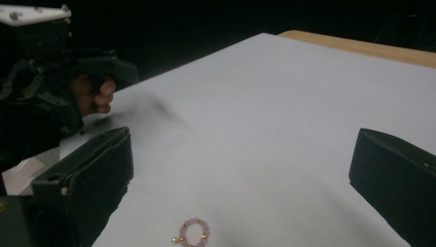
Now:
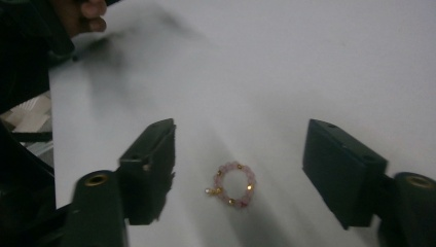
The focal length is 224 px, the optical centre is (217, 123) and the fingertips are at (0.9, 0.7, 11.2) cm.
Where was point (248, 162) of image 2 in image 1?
[206, 218]
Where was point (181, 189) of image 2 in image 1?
[154, 238]
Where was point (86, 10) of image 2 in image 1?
[98, 100]
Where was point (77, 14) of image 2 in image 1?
[90, 102]
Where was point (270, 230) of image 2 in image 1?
out of view
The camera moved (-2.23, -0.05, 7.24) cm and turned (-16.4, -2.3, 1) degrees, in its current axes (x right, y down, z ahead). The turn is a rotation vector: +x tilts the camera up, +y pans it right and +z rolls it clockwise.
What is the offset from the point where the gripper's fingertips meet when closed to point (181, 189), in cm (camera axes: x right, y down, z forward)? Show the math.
Match in image 1: (154, 238)
Lens distortion: small
With the camera's turn undone = (154, 238) rotated by (16.4, 2.3, -1) degrees = (170, 166)
Disparity in y = 166 - 189 = -23 px
Pixels from centre = 166 - 123 = 43 px
Depth = (focal length * move down - pixels from centre * move ahead) / disparity = (224 * (-0.05) - 43 * 7.24) / (-23) = (-11.2 - 311.32) / (-23) = -322.52 / (-23) = 14.0 cm
Right of the camera = (x - centre x) * depth / focal length = (181 - 217) * 14.0 / 224 = -2.2 cm
Down from the camera = (y - centre y) * depth / focal length = (189 - 123) * 14.0 / 224 = 4.1 cm
From the fingertips = (right, down, depth) - fingertips = (-2.2, 4.1, 14.0) - (0.9, 0.7, 11.2) = (-3.1, 3.4, 2.8) cm
Between the fingers? no
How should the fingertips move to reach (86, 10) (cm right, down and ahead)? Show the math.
Match in image 1: (98, 100)
Lens distortion: small
With the camera's turn undone = (98, 100) rotated by (16.4, 2.3, -1) degrees = (100, 35)
Disparity in y = 35 - 10 = 25 px
Pixels from centre = 35 - 123 = -88 px
Depth = (focal length * move down - pixels from centre * move ahead) / disparity = (224 * (-0.05) - (-88) * 7.24) / 25 = (-11.2 - (-637.12)) / 25 = 625.92 / 25 = 25.0 cm
Right of the camera = (x - centre x) * depth / focal length = (86 - 217) * 25.0 / 224 = -14.6 cm
Down from the camera = (y - centre y) * depth / focal length = (10 - 123) * 25.0 / 224 = -12.6 cm
From the fingertips = (right, down, depth) - fingertips = (-14.6, -12.6, 25.0) - (0.9, 0.7, 11.2) = (-15.5, -13.3, 13.8) cm
Between the fingers? no
